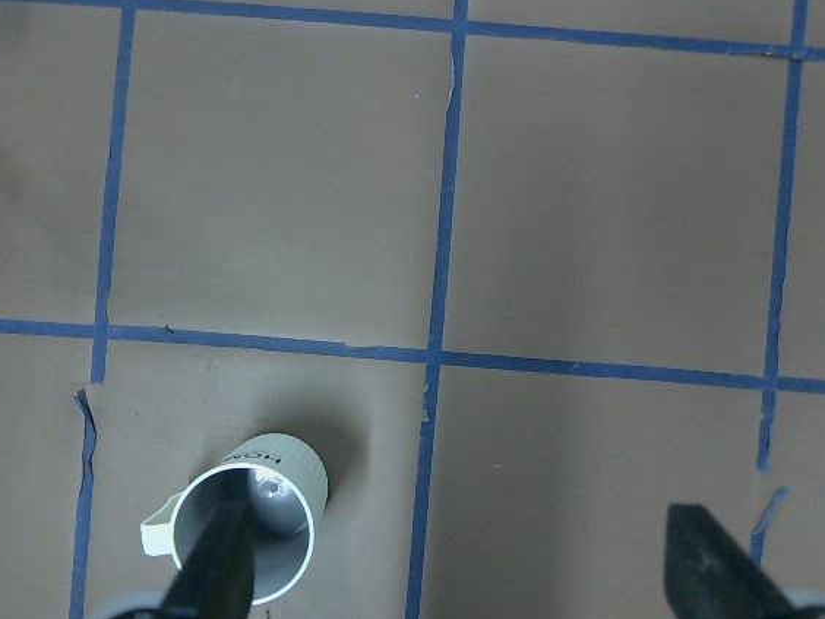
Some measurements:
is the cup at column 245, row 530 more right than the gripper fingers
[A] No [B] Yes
A
